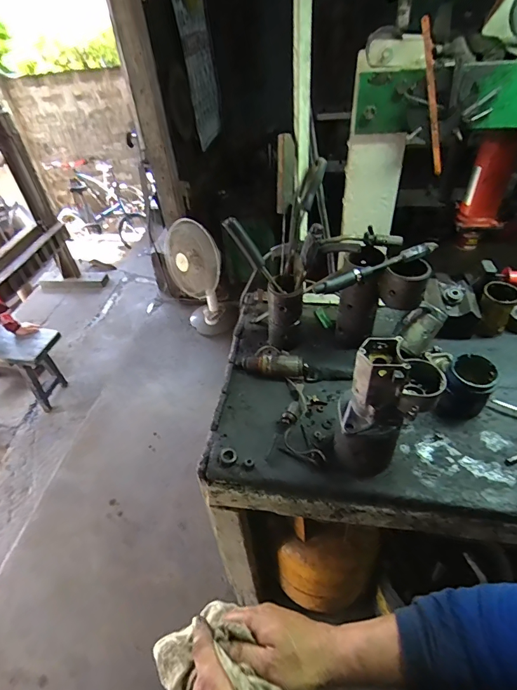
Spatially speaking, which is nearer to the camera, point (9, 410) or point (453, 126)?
point (453, 126)

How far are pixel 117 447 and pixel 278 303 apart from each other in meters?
1.333

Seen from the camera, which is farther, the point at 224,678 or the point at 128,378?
the point at 128,378

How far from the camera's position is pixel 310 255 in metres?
0.774

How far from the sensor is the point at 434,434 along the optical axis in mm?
774

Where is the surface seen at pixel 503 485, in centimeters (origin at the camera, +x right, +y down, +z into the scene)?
(43.9, 25.2, 68.9)

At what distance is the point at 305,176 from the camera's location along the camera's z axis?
2.715 feet

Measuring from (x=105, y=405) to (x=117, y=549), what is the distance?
0.761 m

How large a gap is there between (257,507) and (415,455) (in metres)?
0.321

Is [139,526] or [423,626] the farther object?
[139,526]

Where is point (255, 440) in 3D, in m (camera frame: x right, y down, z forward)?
(-0.006, 0.198, 0.795)

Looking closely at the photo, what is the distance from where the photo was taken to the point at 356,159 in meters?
0.936

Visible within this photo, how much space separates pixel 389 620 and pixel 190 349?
200.3cm

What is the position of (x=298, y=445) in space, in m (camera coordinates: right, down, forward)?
(0.082, 0.202, 0.777)

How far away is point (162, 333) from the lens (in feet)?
7.626

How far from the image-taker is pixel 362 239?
0.834 metres

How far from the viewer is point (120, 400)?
1987 millimetres

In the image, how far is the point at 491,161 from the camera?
105.1 cm

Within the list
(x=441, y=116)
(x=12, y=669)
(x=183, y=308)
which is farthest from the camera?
(x=183, y=308)

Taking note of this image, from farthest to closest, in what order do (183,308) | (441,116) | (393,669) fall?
(183,308) → (441,116) → (393,669)

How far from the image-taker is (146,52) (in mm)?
1698

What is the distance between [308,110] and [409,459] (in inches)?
27.62

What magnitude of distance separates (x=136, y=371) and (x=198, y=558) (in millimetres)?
1141
